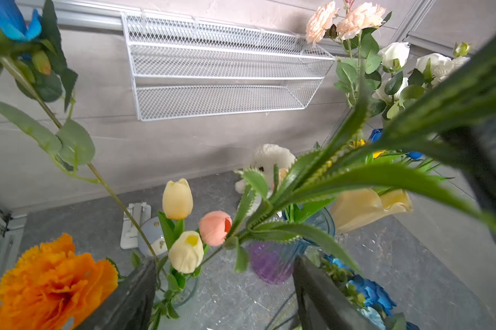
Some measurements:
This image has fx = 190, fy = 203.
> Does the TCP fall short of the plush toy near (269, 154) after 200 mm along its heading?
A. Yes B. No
A
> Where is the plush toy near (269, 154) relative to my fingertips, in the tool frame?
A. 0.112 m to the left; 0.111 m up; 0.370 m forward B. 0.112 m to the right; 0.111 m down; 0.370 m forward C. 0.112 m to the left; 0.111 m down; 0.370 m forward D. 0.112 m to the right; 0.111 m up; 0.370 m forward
B
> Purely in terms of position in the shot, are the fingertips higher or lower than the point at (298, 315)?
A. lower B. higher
B
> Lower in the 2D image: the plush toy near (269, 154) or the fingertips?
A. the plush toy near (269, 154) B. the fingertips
B
